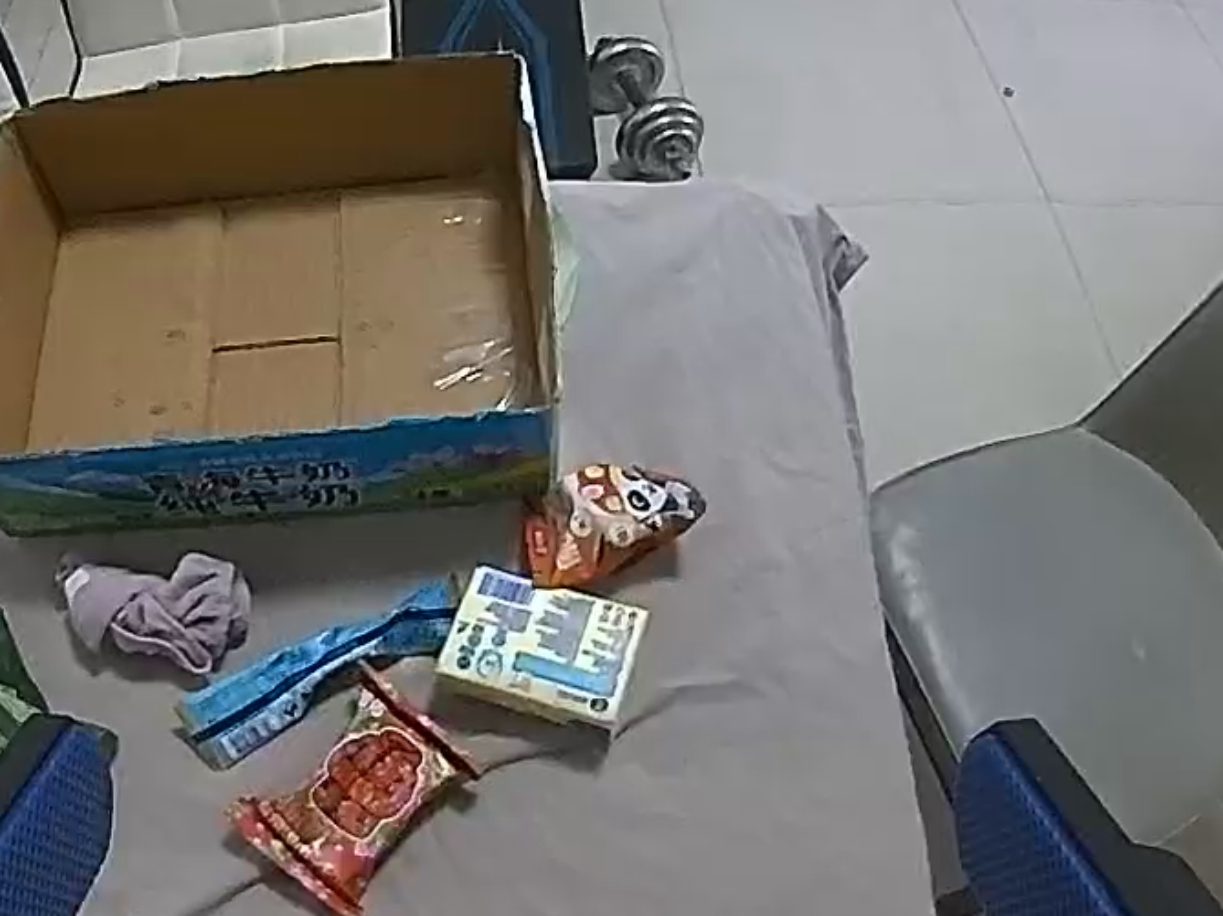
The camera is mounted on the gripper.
If the robot clears objects from right to left in the image, which does it pick first, the blue packet @ [320, 659] or the orange packet @ [607, 521]?
1) the blue packet
2) the orange packet
=> 2
Suppose an object were set at the exact midpoint of the blue packet @ [320, 659] and the orange packet @ [607, 521]. Would it show up right of the blue packet @ [320, 659] in the image?
1) no
2) yes
=> 2
If this photo were printed on thin paper and viewed from the back against a light, which side would the red packet @ [357, 796] be on, left or right?
1) right
2) left
=> 1
